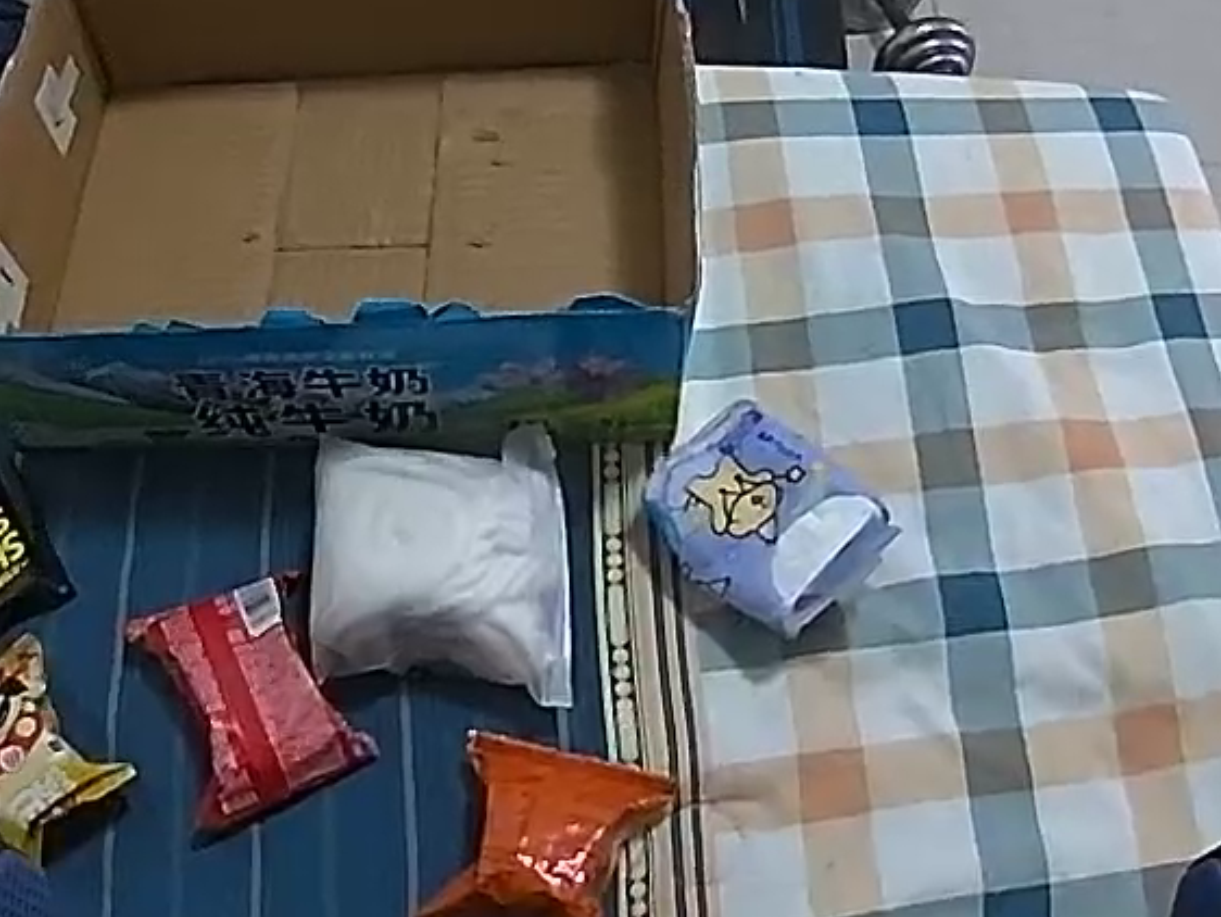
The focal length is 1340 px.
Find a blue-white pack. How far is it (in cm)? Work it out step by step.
Pixel: (765, 511)
Edges: (698, 593), (822, 454)
Size in the image = sqrt((822 - 698)**2 + (593 - 454)**2) = 186 px
True size ~ 8.0 cm
Depth = focal length * true size / size in the image = 1340 * 8.0 / 186 = 57.6 cm
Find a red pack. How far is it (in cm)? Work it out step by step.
Pixel: (248, 707)
Edges: (215, 596), (290, 803)
Size in the image = sqrt((290 - 215)**2 + (803 - 596)**2) = 220 px
True size ~ 9.4 cm
Depth = focal length * true size / size in the image = 1340 * 9.4 / 220 = 57.3 cm
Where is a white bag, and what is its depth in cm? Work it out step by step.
Pixel: (439, 587)
Edges: (312, 575), (568, 569)
Size in the image = sqrt((568 - 312)**2 + (575 - 569)**2) = 256 px
True size ~ 10.7 cm
Depth = focal length * true size / size in the image = 1340 * 10.7 / 256 = 56.0 cm
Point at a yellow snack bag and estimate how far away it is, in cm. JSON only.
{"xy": [16, 750], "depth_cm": 51.2}
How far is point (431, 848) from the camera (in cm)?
53.6
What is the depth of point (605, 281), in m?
0.667
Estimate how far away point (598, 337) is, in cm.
54.7
